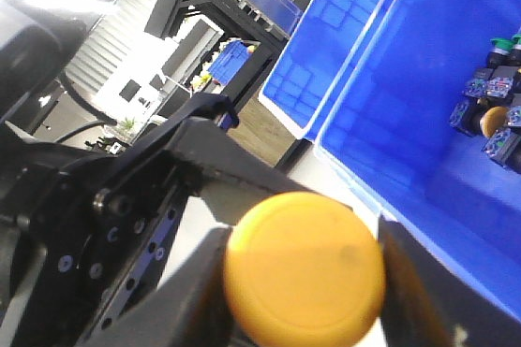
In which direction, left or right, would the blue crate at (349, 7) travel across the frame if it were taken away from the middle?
Right
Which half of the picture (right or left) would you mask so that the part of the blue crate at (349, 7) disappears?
Right
